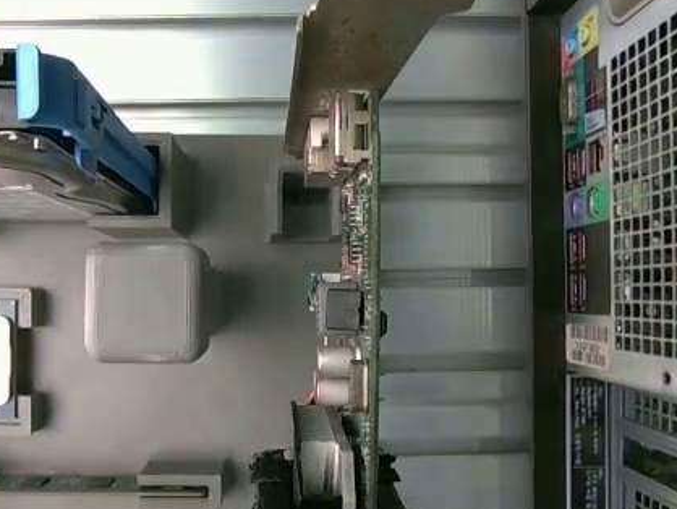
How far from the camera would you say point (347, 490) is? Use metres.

0.12

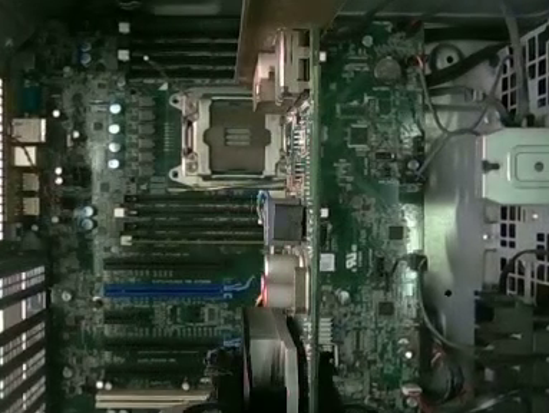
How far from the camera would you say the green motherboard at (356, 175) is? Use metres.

0.44

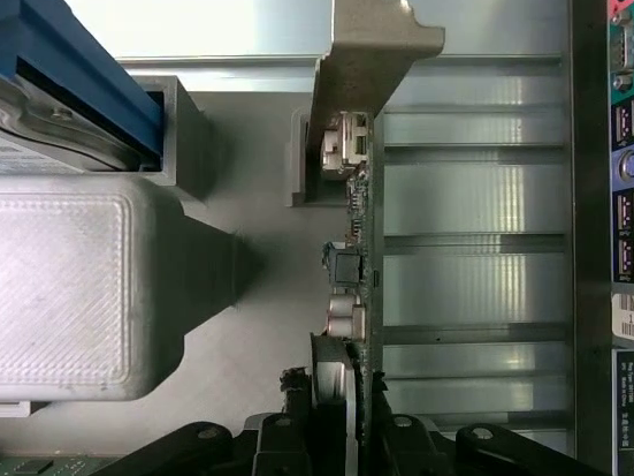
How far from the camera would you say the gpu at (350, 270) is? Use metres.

0.14

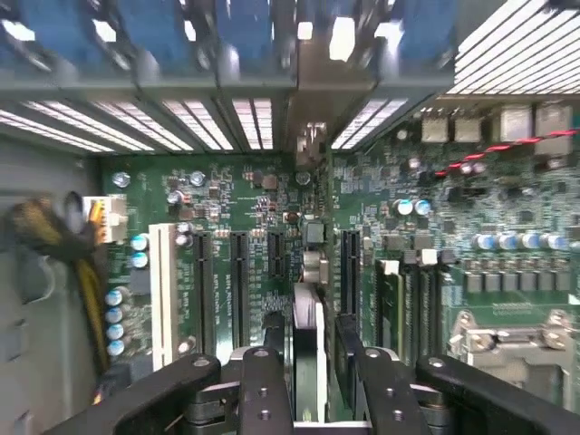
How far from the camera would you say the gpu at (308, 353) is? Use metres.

0.12

